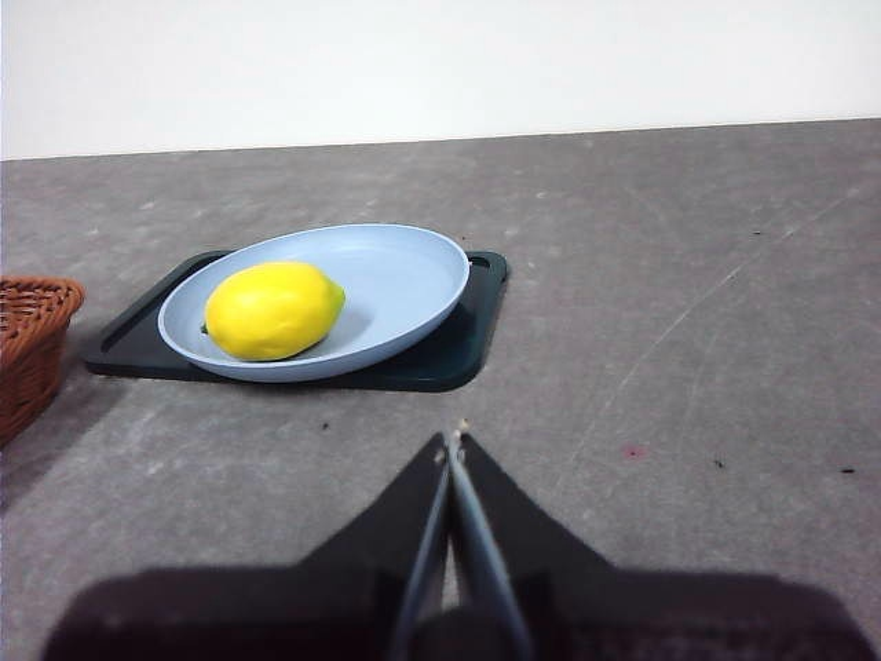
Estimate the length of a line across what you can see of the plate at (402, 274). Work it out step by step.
Physical size ≈ 18.9 cm
Edges: (163, 338), (468, 270)
Apparent size = √((468 - 163)² + (338 - 270)²) = 312 px
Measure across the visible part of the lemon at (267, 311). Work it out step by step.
Physical size ≈ 7.4 cm
Edges: (205, 311), (339, 311)
Apparent size = 339 - 205 = 134 px
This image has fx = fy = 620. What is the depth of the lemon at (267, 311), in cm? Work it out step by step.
Depth = focal length × physical size / apparent size = 620 × 7.4 / 134 = 34.2 cm
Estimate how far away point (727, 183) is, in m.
0.56
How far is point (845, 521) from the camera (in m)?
0.25
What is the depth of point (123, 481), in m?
0.32
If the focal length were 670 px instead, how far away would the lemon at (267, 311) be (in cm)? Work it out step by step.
Depth = focal length × physical size / apparent size = 670 × 7.4 / 134 = 37.0 cm
